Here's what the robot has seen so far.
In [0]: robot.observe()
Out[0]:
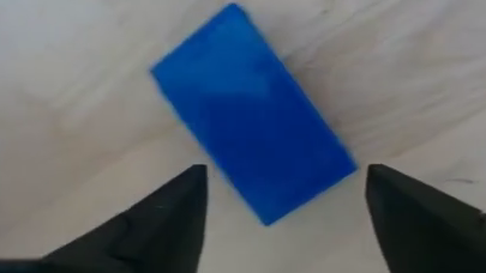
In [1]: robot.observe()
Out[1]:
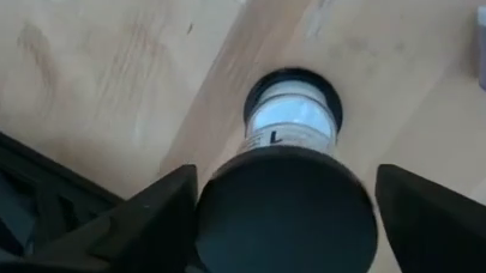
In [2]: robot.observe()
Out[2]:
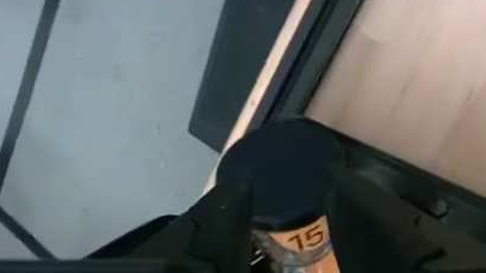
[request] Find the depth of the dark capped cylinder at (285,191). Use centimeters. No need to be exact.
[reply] 12 cm
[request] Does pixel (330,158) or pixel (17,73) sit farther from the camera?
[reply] pixel (17,73)
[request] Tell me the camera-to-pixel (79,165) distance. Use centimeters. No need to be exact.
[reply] 140 cm
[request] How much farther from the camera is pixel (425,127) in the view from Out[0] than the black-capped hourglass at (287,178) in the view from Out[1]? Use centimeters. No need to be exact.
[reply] 4 cm
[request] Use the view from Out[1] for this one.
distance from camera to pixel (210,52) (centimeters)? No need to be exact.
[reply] 18 cm
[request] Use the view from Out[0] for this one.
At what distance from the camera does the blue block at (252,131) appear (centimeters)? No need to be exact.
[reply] 11 cm
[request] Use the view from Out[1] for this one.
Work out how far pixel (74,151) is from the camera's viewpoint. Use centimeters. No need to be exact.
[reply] 21 cm
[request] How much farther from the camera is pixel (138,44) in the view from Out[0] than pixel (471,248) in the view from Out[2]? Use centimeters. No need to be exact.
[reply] 7 cm
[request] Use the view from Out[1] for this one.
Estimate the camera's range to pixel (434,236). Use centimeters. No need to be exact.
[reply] 8 cm
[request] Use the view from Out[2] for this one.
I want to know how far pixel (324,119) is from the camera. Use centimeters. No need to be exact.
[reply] 20 cm
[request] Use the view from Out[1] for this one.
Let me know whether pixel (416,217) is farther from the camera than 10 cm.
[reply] no
